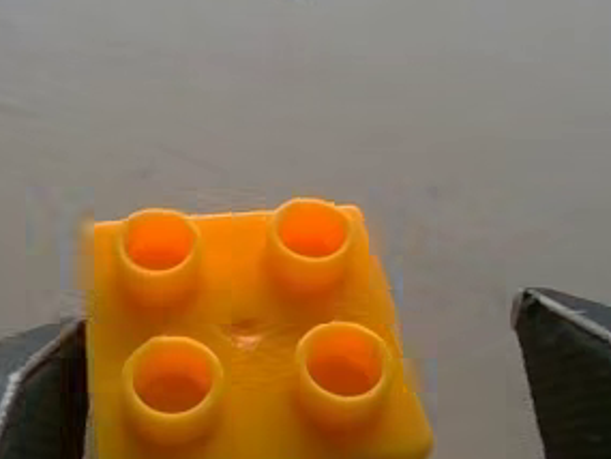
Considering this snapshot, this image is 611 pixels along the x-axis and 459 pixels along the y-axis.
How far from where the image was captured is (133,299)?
9.2 cm

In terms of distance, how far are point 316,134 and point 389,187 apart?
0.060ft

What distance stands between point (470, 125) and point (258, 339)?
9.0cm

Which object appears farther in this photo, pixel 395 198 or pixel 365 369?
pixel 395 198

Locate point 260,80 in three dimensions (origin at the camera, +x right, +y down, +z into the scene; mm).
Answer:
(-9, -29, 169)

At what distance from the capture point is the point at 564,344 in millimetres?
94

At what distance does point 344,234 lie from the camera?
0.097m

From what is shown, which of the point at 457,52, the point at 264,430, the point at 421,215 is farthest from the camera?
the point at 457,52

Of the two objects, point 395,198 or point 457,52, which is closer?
point 395,198

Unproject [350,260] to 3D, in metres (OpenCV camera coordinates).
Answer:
(0.005, 0.004, 0.096)

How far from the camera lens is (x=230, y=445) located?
0.079 m

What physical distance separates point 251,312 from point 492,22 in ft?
0.393

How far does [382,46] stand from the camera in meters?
0.180

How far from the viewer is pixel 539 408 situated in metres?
0.101

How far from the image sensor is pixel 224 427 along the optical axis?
8.0 cm

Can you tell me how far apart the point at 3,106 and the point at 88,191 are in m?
0.029

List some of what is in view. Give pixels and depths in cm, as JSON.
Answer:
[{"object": "yellow cube", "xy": [249, 397], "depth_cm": 8.3}]

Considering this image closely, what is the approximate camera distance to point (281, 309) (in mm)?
92
